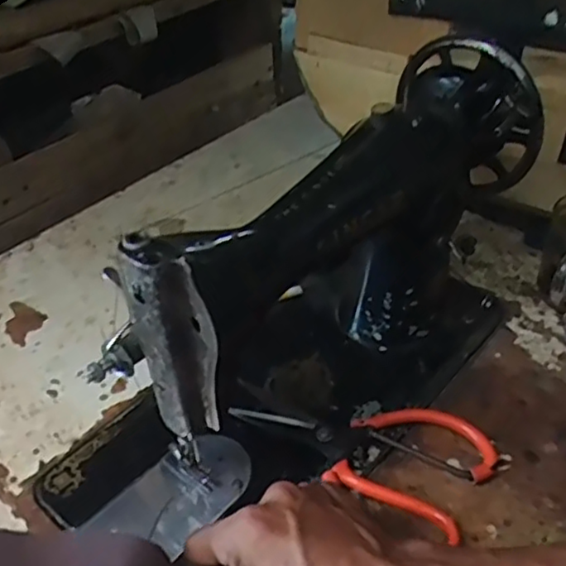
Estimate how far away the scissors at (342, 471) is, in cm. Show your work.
Edges: (228, 412), (459, 529)
True span across the view ≈ 18.9 cm
Apparent span = √((459 - 228)² + (529 - 412)²) = 259 px
Focal length ≈ 650 px
Depth = focal length × true span / apparent span = 650 × 18.9 / 259 = 47.4 cm
